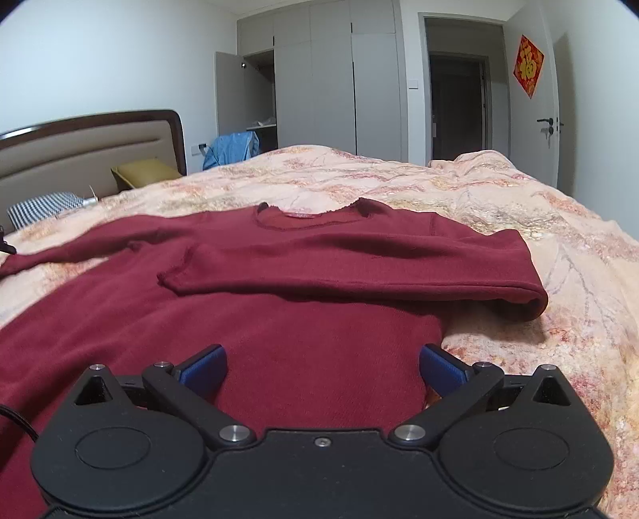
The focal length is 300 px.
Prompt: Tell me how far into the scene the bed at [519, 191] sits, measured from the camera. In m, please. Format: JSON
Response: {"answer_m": 0.53}

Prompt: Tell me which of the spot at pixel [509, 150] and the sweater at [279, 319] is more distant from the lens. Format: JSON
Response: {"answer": "spot at pixel [509, 150]"}

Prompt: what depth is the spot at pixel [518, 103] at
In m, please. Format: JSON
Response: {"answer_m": 1.80}

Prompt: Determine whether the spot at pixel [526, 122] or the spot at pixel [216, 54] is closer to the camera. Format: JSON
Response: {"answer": "spot at pixel [526, 122]"}

